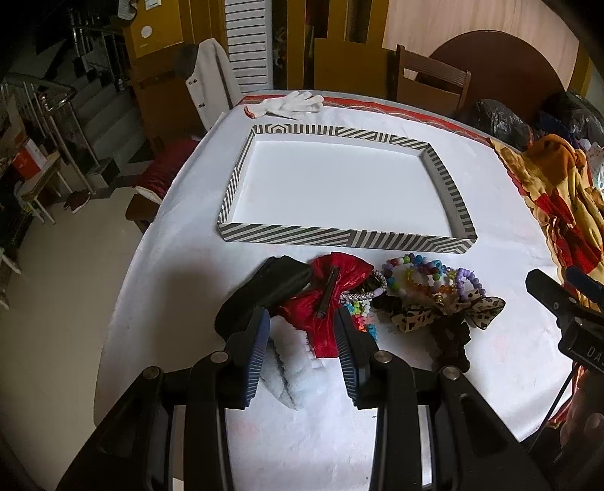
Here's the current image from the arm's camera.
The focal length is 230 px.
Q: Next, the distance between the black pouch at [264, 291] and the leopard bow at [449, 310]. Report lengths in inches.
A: About 7.8 in
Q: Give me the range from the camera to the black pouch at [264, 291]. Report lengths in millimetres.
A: About 204 mm
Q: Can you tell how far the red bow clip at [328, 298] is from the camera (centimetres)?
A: About 20.6 cm
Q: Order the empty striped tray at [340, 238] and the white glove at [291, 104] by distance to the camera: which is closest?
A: The empty striped tray
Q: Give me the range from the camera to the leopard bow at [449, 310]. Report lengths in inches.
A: About 8.5 in
